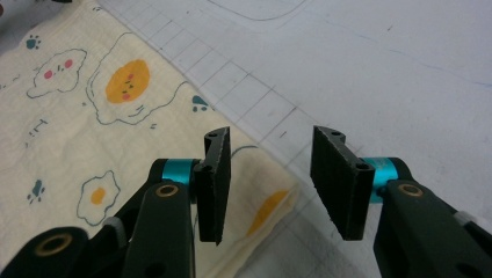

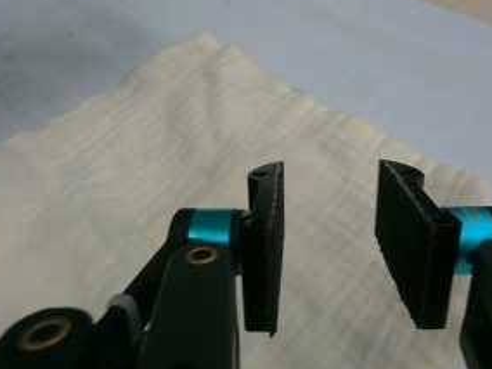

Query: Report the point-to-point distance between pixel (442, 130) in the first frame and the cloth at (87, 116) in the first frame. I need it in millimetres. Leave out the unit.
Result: 211
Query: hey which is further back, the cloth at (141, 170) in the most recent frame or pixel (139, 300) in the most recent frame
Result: cloth at (141, 170) in the most recent frame
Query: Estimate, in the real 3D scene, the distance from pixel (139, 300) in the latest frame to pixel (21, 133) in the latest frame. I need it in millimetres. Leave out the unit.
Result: 261
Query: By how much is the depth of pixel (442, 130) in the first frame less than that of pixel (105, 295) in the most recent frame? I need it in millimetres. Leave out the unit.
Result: 86
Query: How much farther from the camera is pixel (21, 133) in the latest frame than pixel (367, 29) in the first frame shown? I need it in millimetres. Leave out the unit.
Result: 139
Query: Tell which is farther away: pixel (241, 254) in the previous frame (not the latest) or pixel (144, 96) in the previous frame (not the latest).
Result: pixel (144, 96) in the previous frame (not the latest)
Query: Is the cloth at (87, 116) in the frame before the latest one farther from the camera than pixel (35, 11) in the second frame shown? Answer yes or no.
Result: no
